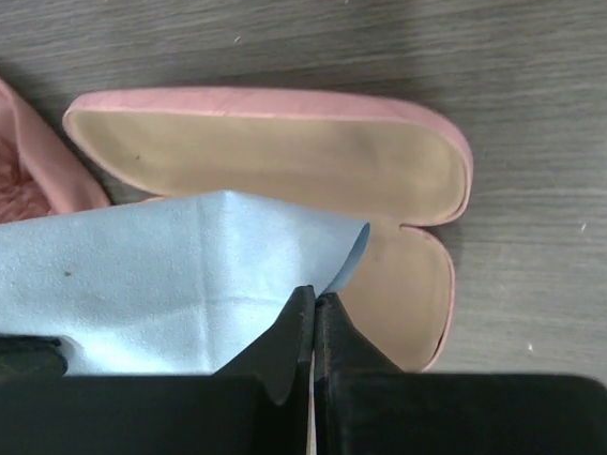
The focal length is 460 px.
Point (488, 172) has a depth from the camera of 17.2 centimetres.
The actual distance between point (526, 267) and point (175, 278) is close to 13.2 centimetres.
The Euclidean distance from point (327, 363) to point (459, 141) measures 8.5 centimetres.
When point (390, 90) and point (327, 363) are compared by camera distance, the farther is point (390, 90).
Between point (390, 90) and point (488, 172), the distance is 4.9 centimetres.
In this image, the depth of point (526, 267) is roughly 17.8 centimetres.
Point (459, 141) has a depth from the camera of 13.7 centimetres.
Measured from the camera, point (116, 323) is 14.6 centimetres away.
